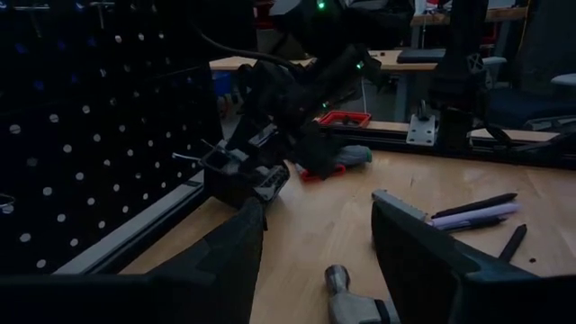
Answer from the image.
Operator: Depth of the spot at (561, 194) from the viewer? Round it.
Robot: 42 centimeters
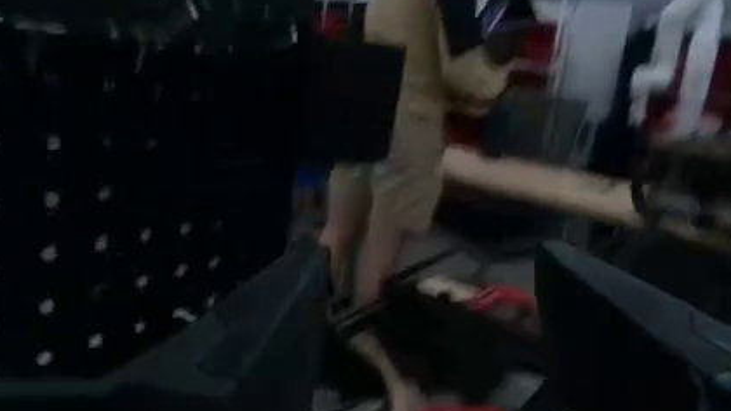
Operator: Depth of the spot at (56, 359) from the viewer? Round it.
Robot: 35 centimeters
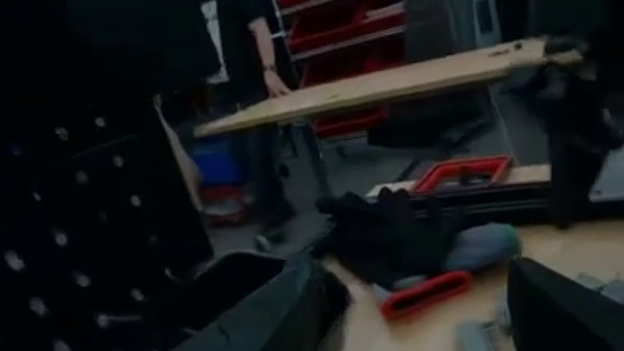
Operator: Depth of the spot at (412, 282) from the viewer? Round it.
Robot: 44 centimeters
